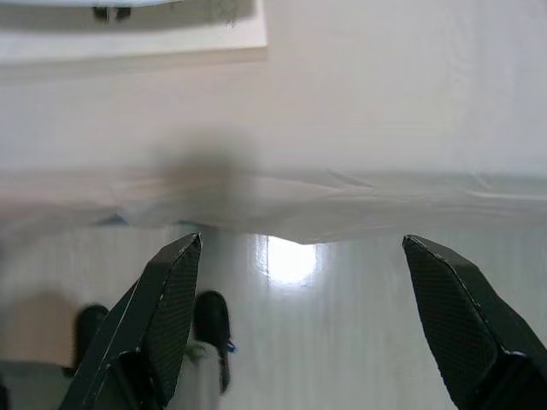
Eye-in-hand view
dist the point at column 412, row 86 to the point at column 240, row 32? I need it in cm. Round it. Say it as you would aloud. thirteen centimetres
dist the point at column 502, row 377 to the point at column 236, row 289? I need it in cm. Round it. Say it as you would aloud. sixty-five centimetres
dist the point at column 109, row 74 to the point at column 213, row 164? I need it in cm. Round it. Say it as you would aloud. ten centimetres
